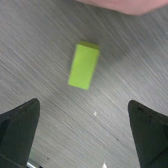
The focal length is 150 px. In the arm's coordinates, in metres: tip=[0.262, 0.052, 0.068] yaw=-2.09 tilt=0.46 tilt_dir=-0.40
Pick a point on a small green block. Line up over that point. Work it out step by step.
Small green block: pixel (83, 65)
Going straight down, the gripper lands at: (85, 87)
Offset right in the picture ≈ -0.002 m
Offset up in the picture ≈ 0.029 m
Picture right, in the arm's axes = (cos(yaw), sin(yaw)) = (cos(-2.09), sin(-2.09)) = (-0.496, -0.868)
Picture up, in the arm's axes = (-sin(yaw), cos(yaw)) = (0.868, -0.496)
Move = offset right · picture right + offset up · picture up = -0.002 · (-0.496, -0.868) + 0.029 · (0.868, -0.496) = (0.026, -0.013) m
Goal = tip + move = (0.262, 0.052) + (0.026, -0.013) = (0.288, 0.039) m
Distance to move = √(0.026² + (-0.013)²) = 0.029 m
Already lined up (within 0.02 m)? 0.029 ≥ 0.02, so no
